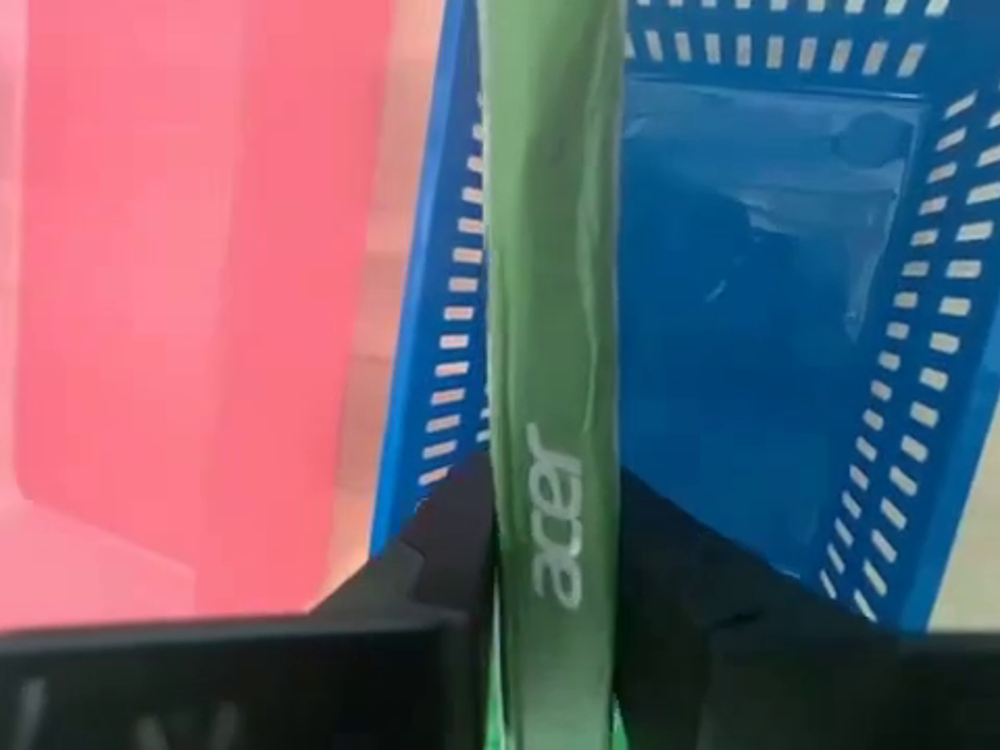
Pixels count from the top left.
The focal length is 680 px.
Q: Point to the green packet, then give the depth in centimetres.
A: 548,417, 7.1 centimeters
